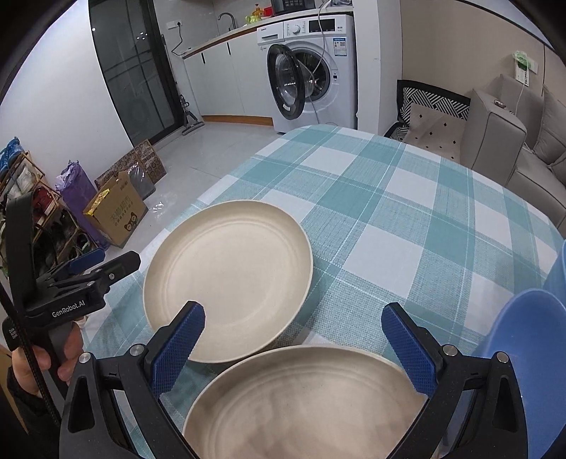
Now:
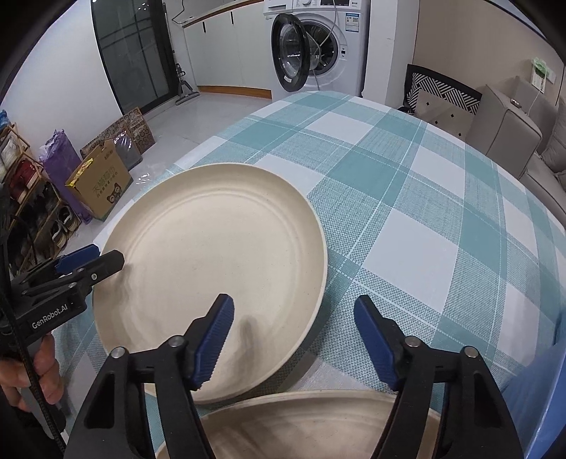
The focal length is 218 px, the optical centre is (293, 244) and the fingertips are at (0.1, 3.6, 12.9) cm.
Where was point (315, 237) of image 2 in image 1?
[305, 250]
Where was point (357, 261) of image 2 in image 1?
[338, 264]
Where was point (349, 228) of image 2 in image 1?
[333, 242]
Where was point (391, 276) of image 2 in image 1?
[365, 274]
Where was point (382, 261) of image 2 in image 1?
[358, 264]
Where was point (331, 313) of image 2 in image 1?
[320, 300]
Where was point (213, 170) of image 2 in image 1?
[228, 205]
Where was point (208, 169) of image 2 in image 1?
[225, 205]
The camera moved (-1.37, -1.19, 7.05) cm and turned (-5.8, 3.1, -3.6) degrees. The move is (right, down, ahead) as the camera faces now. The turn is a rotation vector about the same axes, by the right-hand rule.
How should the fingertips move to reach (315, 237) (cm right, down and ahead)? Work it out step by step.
In image 1: (305, 250)
Lens distortion: small
With the camera's turn undone = (305, 250) rotated by (5.8, -3.1, 3.6) degrees = (293, 228)
Parallax in x = 293 - 315 = -22 px
Pixels from centre = 293 - 293 = 0 px
Depth = (focal length * move right - pixels from centre * move ahead) / parallax = (218 * (-1.37) - 0 * 7.05) / (-22) = (-298.66 - 0) / (-22) = -298.66 / (-22) = 13.6 cm
Right of the camera = (x - centre x) * depth / focal length = (315 - 293) * 13.6 / 218 = 1.4 cm
Down from the camera = (y - centre y) * depth / focal length = (237 - 244) * 13.6 / 218 = -0.4 cm
Offset = (right, down, depth) - fingertips = (1.4, -0.4, 13.6) - (0.1, 3.6, 12.9) = (1.3, -4.0, 0.7) cm
Would closing now pinch that exact spot? no
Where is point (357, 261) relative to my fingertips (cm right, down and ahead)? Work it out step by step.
In image 1: (338, 264)
Lens distortion: small
With the camera's turn undone = (338, 264) rotated by (5.8, -3.1, 3.6) degrees = (325, 244)
Parallax in x = 325 - 357 = -32 px
Pixels from centre = 325 - 293 = 32 px
Depth = (focal length * move right - pixels from centre * move ahead) / parallax = (218 * (-1.37) - 32 * 7.05) / (-32) = (-298.66 - 225.6) / (-32) = -524.26 / (-32) = 16.4 cm
Right of the camera: about 5.0 cm
Down from the camera: about 1.3 cm
Offset = (right, down, depth) - fingertips = (5.0, 1.3, 16.4) - (0.1, 3.6, 12.9) = (4.9, -2.3, 3.5) cm
Would closing now pinch that exact spot? no
